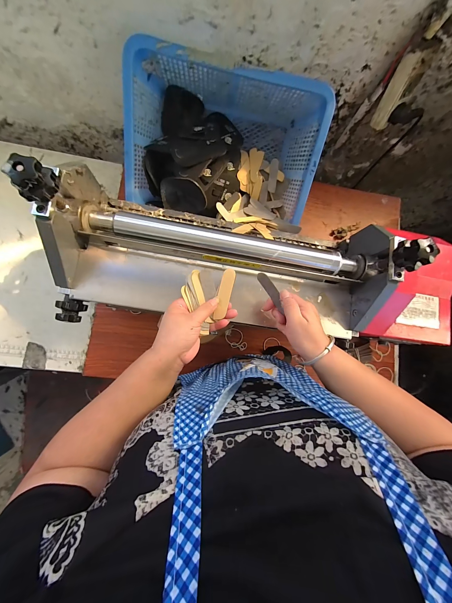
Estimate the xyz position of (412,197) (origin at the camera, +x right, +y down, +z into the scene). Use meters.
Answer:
(0.786, -0.439, 0.960)

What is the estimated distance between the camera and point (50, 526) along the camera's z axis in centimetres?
15.0

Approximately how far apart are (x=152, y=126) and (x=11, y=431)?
67.57 inches

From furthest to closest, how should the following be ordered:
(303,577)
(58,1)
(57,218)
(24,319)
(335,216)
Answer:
(335,216) > (24,319) > (58,1) > (57,218) > (303,577)

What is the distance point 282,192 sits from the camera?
1.936 ft

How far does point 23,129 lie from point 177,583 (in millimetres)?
951

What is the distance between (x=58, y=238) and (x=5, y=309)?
15.31 inches

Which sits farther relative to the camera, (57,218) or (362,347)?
(362,347)

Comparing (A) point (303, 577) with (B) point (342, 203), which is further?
(B) point (342, 203)

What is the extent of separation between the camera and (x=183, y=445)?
0.667ft

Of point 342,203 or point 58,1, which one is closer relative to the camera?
point 58,1

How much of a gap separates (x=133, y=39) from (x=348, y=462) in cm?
66.7

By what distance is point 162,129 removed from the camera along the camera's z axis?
55.1 centimetres

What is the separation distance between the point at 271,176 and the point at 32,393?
5.361 ft

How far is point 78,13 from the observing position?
0.391 meters

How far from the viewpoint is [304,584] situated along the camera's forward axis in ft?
0.423

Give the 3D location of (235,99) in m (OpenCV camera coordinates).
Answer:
(0.021, -0.444, 0.501)

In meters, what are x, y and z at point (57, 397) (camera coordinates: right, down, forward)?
(-0.938, 0.538, 1.271)

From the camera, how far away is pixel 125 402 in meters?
0.292

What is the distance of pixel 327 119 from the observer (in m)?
0.453

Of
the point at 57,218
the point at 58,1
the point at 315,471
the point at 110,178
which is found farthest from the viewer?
the point at 110,178

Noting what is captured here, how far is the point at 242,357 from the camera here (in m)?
0.435

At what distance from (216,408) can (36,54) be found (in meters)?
0.730
